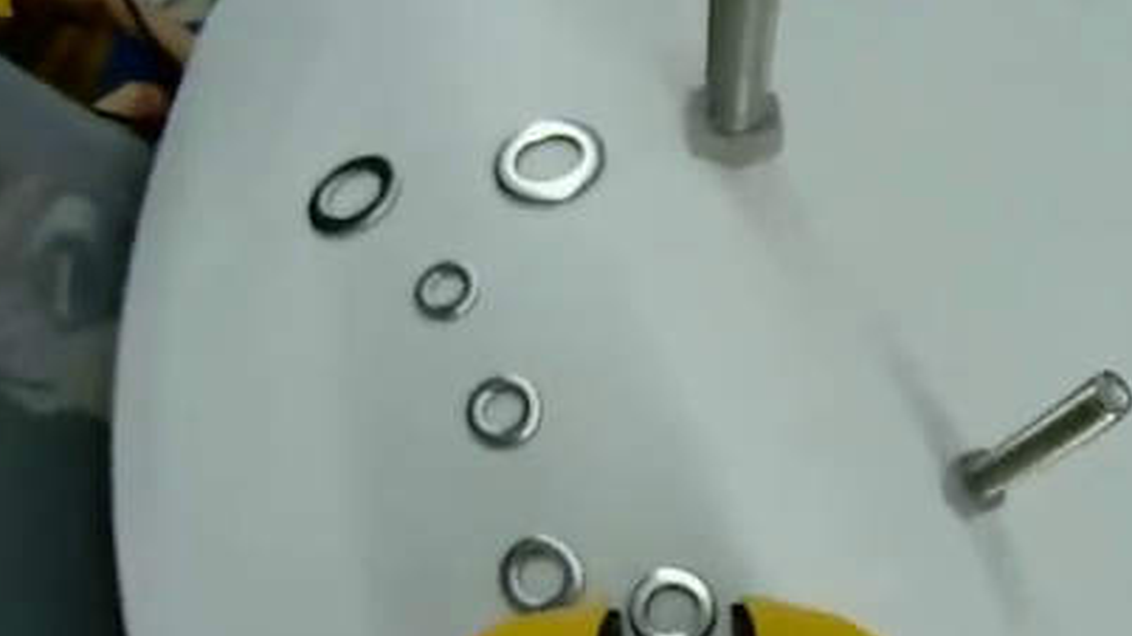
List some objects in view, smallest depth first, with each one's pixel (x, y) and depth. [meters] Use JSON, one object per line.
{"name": "metal washer", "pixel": [522, 552], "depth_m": 0.128}
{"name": "metal washer", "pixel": [519, 434], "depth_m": 0.142}
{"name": "metal washer", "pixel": [319, 215], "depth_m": 0.178}
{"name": "metal washer", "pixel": [511, 178], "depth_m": 0.180}

